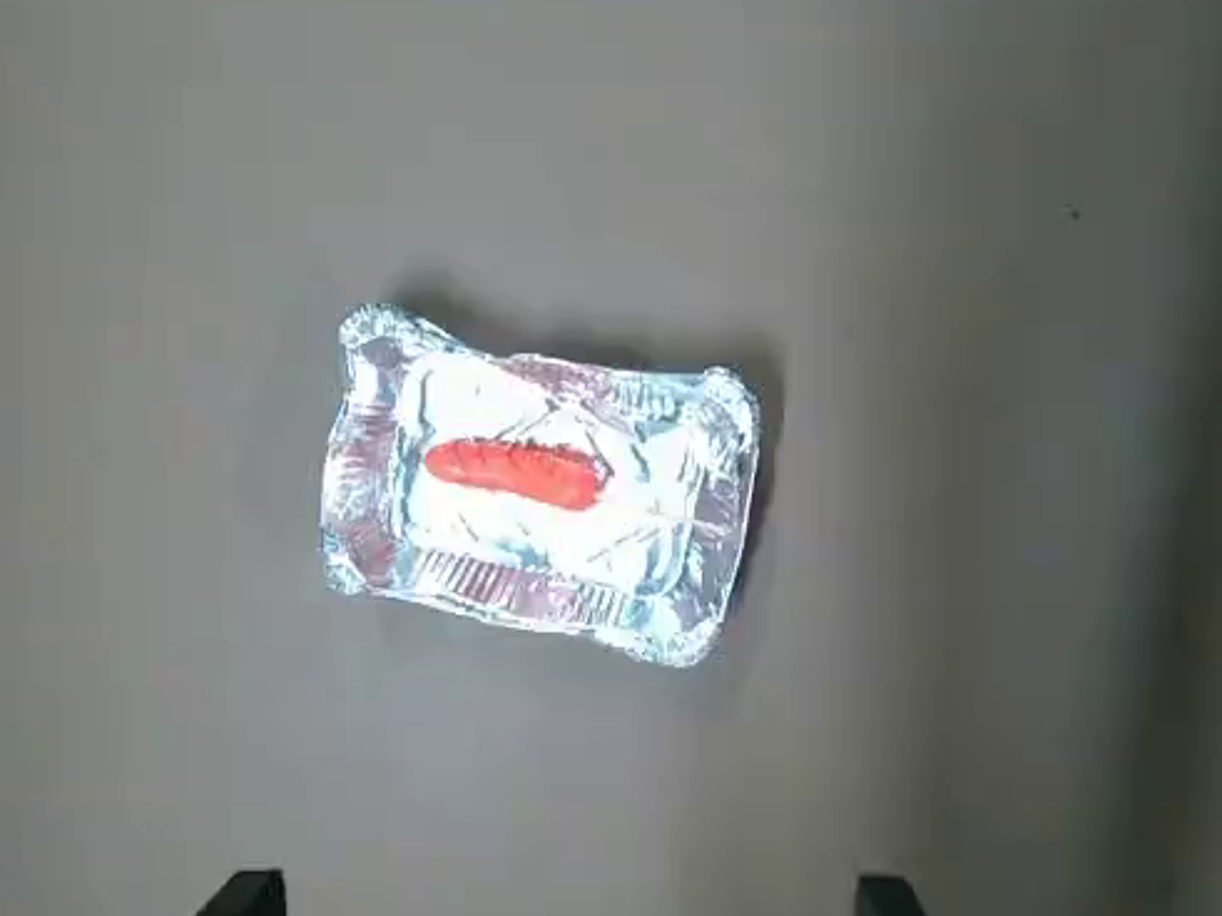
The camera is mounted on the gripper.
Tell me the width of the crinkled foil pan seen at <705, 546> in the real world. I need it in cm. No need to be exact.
About 15 centimeters.

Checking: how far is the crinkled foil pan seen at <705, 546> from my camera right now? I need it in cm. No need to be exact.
About 53 centimeters.

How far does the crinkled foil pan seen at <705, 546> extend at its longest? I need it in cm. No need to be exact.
About 23 centimeters.

